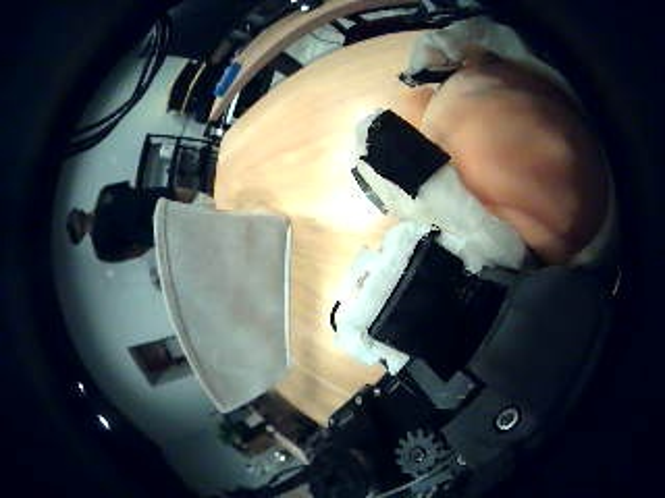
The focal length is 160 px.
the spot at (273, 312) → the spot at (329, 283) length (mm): 100
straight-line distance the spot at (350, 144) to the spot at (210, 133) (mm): 2484
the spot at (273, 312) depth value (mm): 209
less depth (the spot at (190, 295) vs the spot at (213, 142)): spot at (190, 295)
